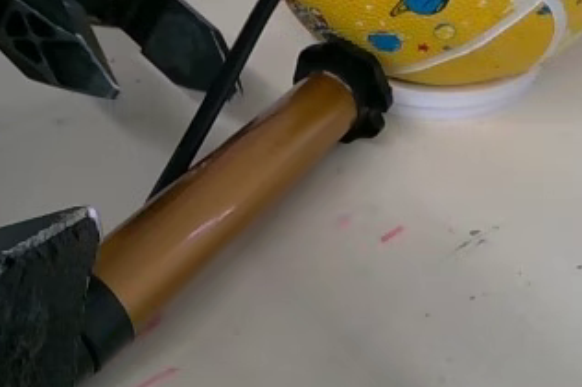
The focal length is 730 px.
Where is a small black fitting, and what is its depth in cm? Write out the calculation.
Position in the image: (341, 59)
Opposite edges: (315, 44), (380, 127)
Size in pixels = sqrt((380 - 315)**2 + (127 - 44)**2) = 105 px
Real size ~ 4.3 cm
Depth = focal length * real size / size in pixels = 730 * 4.3 / 105 = 29.9 cm
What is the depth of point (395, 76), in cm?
30.5
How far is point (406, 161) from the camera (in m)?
0.306
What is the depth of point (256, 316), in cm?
24.9
